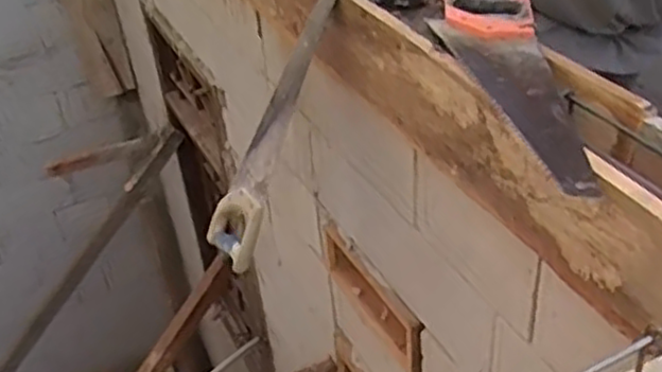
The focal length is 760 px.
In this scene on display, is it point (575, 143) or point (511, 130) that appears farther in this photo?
point (511, 130)

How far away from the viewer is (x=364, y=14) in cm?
108.3

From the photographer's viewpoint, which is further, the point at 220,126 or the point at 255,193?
the point at 220,126

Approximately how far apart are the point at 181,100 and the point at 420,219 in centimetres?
165.3

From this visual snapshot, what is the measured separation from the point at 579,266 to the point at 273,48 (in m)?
1.014

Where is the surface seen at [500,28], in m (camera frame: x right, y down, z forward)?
(0.213, -0.199, 0.954)

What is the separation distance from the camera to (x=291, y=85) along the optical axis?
122.2 centimetres

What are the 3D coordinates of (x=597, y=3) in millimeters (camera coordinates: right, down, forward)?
(410, -280, 1165)

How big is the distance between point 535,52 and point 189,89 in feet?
6.276

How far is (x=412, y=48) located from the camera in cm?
100.6

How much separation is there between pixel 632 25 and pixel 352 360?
3.154 ft

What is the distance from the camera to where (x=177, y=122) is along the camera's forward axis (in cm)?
275.8

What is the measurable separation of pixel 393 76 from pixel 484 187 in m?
0.240

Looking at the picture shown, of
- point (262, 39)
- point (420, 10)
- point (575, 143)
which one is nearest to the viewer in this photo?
point (575, 143)

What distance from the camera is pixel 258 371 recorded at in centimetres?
277.4

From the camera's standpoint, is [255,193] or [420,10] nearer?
[420,10]

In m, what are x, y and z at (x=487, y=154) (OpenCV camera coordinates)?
(0.188, -0.038, 0.917)

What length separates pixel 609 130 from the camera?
2.866 feet

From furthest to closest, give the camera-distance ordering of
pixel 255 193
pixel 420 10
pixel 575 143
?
1. pixel 255 193
2. pixel 420 10
3. pixel 575 143

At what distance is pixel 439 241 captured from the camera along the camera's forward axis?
3.918ft

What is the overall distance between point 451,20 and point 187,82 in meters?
1.776

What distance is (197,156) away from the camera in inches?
114.96

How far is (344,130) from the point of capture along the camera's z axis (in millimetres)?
1369
